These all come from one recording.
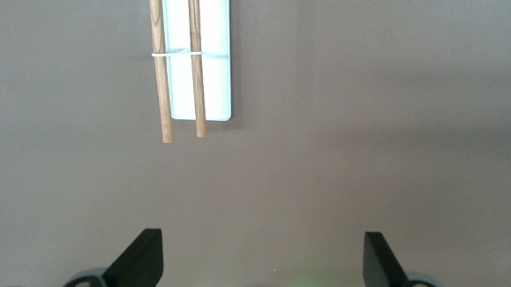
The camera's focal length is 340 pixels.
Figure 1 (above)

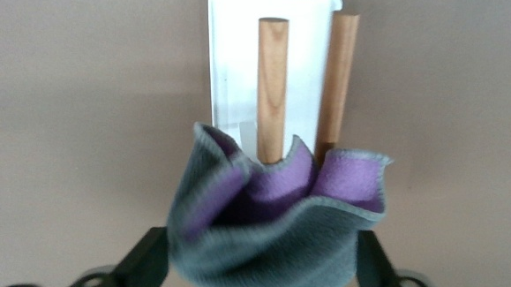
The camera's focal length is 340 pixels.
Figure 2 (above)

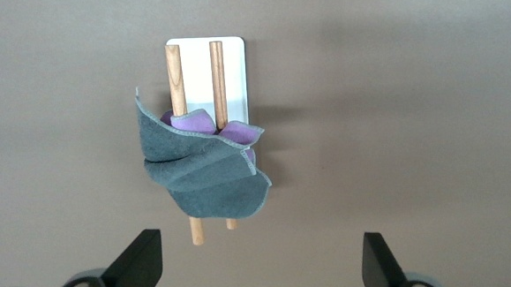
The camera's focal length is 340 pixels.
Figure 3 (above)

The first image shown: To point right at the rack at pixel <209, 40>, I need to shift 112 mm left and 160 mm up.
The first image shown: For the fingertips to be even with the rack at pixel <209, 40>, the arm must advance 403 mm.
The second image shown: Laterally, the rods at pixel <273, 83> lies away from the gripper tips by 4 mm right.
